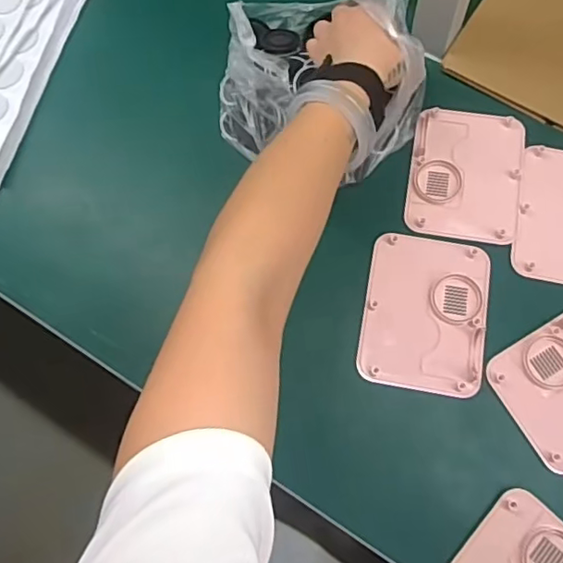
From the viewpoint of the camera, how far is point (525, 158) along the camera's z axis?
50.2 cm

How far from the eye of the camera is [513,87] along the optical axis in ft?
1.945

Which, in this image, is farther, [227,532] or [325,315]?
[325,315]

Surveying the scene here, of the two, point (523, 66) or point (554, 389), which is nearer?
point (554, 389)

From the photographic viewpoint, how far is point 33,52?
1.859 feet

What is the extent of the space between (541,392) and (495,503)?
0.295 ft

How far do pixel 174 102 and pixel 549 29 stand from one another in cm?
38.9

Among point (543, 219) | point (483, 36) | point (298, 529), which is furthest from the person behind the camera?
point (483, 36)

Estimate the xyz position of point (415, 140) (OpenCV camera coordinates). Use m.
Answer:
(0.124, -0.130, 0.518)

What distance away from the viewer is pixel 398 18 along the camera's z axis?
1.462 ft

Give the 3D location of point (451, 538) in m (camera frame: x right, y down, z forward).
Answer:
(0.125, 0.185, 0.427)

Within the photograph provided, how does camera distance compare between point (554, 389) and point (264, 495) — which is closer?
point (264, 495)

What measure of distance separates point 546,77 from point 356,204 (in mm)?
262

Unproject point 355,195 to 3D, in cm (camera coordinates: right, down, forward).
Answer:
(6.7, -7.7, 50.8)

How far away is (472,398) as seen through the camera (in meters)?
0.447

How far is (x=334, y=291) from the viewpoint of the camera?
1.558ft

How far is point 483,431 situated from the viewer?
1.449 ft

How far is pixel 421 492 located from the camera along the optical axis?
440 millimetres

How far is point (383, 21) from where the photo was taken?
43.3cm

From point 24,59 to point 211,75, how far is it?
0.594 ft

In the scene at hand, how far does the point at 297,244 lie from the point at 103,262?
0.234 metres

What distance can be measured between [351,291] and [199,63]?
0.891 ft

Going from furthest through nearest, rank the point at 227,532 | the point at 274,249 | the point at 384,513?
the point at 384,513, the point at 274,249, the point at 227,532
